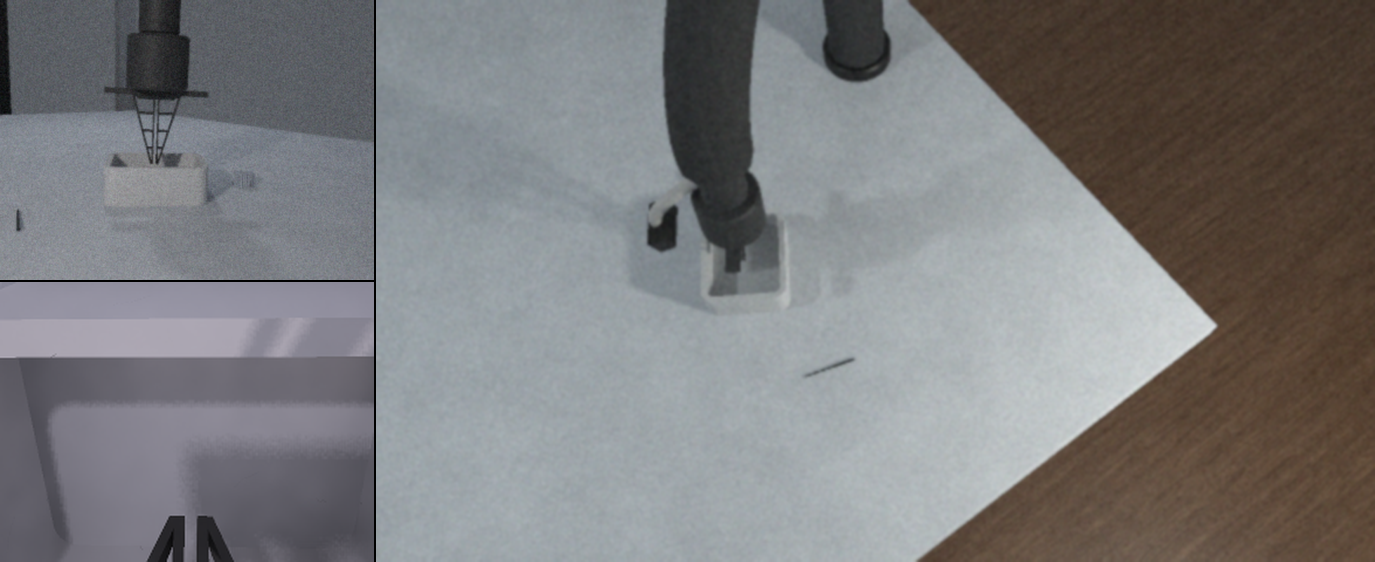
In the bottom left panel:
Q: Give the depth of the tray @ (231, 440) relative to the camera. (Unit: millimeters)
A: About 123 millimeters.
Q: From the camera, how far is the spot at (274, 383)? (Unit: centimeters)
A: About 11.4 centimeters.
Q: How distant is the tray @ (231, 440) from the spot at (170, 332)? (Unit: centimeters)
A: About 6.0 centimeters.
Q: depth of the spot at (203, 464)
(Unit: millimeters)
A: About 128 millimeters.
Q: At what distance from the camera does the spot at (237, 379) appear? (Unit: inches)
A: About 4.5 inches.
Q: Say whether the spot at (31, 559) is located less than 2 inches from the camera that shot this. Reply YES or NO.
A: NO.
